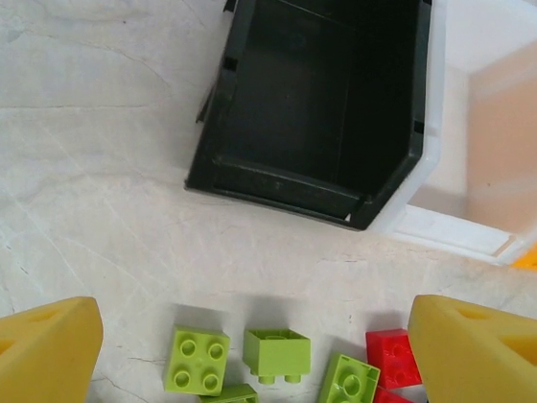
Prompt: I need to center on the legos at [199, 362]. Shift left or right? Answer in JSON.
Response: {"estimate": "left"}

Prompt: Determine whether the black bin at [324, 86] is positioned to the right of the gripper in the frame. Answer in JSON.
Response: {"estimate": true}

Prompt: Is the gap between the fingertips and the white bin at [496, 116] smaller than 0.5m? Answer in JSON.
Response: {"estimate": true}

